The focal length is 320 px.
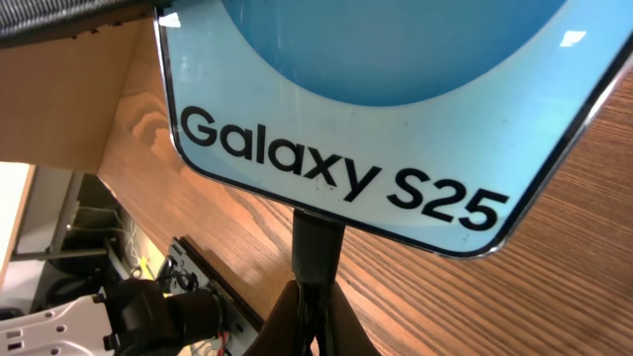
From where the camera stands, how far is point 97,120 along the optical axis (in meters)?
0.716

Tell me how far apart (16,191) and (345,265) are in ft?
7.115

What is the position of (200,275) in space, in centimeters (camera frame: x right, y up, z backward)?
(-15.9, -13.9, -45.1)

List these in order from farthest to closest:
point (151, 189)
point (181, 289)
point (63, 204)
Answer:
point (63, 204)
point (151, 189)
point (181, 289)

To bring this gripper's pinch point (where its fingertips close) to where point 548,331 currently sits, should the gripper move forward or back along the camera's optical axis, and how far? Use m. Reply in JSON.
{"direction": "forward", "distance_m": 0.147}

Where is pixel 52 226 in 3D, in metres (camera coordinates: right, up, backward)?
(-1.655, -0.317, -2.018)

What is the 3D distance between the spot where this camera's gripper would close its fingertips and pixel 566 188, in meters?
0.247

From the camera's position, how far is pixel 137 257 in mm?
2232

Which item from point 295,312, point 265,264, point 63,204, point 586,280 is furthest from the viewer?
point 63,204

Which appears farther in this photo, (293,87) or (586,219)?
(586,219)

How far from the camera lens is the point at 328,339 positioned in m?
0.065

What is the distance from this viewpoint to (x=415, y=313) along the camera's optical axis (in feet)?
0.987

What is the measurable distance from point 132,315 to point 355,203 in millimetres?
336

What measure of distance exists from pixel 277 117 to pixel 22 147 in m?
0.822

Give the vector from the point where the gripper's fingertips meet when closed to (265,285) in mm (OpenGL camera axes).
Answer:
(-62, -105, -320)

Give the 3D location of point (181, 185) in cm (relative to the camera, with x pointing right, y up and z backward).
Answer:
(-22.7, -1.4, -55.2)

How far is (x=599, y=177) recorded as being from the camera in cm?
23.3

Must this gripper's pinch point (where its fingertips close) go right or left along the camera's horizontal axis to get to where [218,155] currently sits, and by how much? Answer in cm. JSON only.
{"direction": "left", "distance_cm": 2.0}

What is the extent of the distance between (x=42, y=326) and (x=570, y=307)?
1.379 feet

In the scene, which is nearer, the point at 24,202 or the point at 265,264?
the point at 265,264

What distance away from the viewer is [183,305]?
1.236ft

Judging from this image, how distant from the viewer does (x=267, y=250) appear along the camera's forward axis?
1.374ft

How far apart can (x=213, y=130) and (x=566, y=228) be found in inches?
11.05

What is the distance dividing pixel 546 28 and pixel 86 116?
2.789 feet

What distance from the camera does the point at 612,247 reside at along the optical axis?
0.740 ft

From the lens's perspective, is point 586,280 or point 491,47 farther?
point 586,280

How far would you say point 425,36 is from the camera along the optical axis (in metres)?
0.046
